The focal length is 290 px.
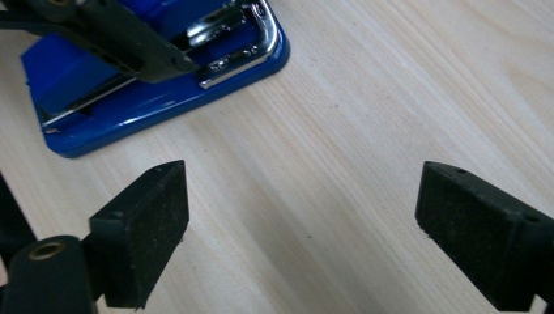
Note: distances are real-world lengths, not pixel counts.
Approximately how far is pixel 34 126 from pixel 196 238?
112 mm

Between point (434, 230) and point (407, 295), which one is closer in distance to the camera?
point (434, 230)

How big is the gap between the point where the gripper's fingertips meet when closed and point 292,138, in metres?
0.035

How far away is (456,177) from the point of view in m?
0.079

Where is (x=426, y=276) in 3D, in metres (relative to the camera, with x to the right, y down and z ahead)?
(0.068, 0.054, 0.128)

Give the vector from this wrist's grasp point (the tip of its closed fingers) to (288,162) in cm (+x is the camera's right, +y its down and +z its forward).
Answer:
(-0.3, -0.3, 3.0)

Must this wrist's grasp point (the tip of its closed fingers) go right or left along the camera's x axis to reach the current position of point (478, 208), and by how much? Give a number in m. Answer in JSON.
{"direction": "right", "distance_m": 0.040}

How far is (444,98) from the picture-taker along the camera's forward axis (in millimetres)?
141

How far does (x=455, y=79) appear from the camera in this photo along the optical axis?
0.142 metres

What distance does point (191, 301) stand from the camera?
134 millimetres

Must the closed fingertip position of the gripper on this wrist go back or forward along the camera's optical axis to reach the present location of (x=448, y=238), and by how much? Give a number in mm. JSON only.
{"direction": "back", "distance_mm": 32}

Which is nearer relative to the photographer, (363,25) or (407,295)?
(407,295)

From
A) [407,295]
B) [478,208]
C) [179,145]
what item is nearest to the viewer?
[478,208]

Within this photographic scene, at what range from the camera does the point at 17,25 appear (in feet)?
0.269

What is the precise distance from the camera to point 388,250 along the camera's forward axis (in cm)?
13.1

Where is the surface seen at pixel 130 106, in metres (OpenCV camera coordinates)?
(-0.076, -0.026, 0.146)

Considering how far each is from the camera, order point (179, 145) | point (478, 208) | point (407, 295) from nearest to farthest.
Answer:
point (478, 208)
point (407, 295)
point (179, 145)

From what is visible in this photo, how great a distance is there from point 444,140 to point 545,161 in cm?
4.6

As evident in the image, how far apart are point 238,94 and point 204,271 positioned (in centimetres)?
9.0

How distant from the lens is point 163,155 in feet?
0.485

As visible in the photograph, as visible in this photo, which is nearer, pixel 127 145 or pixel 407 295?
pixel 407 295

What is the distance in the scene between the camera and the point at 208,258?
0.450 ft

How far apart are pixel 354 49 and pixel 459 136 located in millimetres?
68

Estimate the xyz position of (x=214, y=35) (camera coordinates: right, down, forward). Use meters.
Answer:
(-0.030, -0.060, 0.140)

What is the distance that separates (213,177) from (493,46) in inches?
6.19

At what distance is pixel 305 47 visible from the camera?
0.497ft

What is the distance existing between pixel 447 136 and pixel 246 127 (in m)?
0.100
